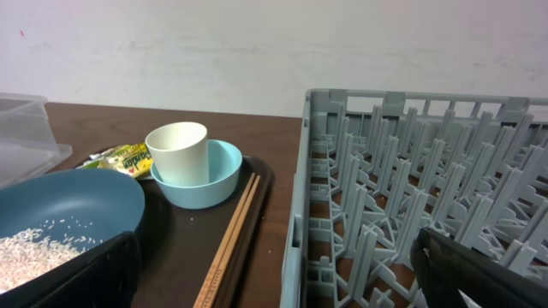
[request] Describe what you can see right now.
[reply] I see a grey dish rack with upright prongs on the right, a pair of wooden chopsticks in the middle, and a white cup in a light blue bowl, a yellow packet, a clear plastic container and a dark blue dish of pale grains on the left.
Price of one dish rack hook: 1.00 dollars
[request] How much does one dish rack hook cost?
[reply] One dish rack hook costs 1.00 dollars.
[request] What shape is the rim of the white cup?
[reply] The rim of the white cup is round.
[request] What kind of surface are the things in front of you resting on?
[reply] They're resting on a dark brown surface, with a plain white wall behind it.
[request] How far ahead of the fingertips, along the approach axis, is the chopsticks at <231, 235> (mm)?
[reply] Estimated 174 mm.
